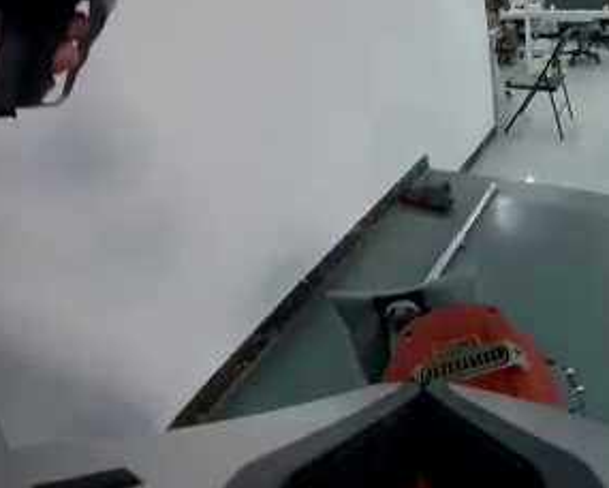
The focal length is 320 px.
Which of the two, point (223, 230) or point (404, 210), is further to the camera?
point (404, 210)

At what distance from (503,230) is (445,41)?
1102 millimetres

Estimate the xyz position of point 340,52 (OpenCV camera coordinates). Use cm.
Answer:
(8.7, -65.4, 102.4)

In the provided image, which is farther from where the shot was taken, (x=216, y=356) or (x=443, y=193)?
(x=443, y=193)

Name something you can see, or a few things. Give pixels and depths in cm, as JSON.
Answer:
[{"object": "vacuum", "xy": [466, 337], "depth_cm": 37.4}]

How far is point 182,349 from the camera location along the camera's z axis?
36.34 inches

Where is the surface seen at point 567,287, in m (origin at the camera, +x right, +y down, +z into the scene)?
(0.763, 0.148, 0.742)

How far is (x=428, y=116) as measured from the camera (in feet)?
4.77

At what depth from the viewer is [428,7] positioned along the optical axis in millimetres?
1247

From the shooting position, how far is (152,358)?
86.8 cm

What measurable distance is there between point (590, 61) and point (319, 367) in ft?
16.23

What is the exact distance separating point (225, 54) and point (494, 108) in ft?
6.85

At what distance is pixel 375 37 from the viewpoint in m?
1.10

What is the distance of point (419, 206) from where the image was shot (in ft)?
4.34

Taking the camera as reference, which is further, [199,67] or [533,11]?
[533,11]

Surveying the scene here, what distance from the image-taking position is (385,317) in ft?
1.85

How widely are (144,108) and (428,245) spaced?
3.181 feet

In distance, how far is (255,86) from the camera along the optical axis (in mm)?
880
